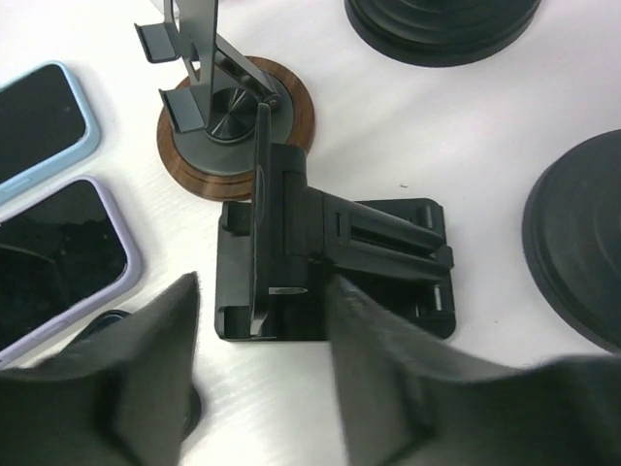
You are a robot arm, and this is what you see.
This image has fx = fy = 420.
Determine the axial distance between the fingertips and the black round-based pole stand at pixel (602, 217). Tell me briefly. 43 mm along the approach axis.
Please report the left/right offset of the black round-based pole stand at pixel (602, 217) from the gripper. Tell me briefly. Should be 153 mm right.
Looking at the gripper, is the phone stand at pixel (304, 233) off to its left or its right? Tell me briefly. Should be right.
